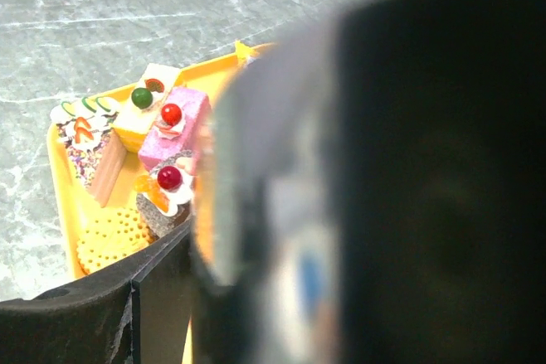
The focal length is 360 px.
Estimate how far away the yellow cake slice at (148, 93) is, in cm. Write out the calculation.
True span ≈ 6.8 cm
Edges: (122, 143), (164, 66)
Span in the image = √((164 - 122)² + (143 - 66)²) = 88 px
Depth = focal length × true span / span in the image = 360 × 6.8 / 88 = 27.8 cm
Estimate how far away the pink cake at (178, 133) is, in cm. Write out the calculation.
True span ≈ 2.7 cm
Edges: (157, 120), (192, 141)
Span in the image = √((192 - 157)² + (141 - 120)²) = 41 px
Depth = focal length × true span / span in the image = 360 × 2.7 / 41 = 23.7 cm
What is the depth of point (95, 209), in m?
0.25
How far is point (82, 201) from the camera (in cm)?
25.6
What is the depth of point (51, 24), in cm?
35.7
